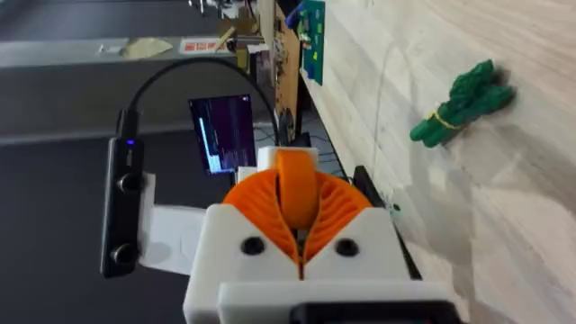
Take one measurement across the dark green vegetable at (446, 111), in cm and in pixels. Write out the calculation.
True size ≈ 9.1 cm
Edges: (409, 134), (506, 76)
Apparent size = sqrt((506 - 409)^2 + (134 - 76)^2) = 113 px
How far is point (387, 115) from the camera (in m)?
0.41
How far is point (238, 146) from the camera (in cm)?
229.3
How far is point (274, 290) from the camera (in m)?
0.11
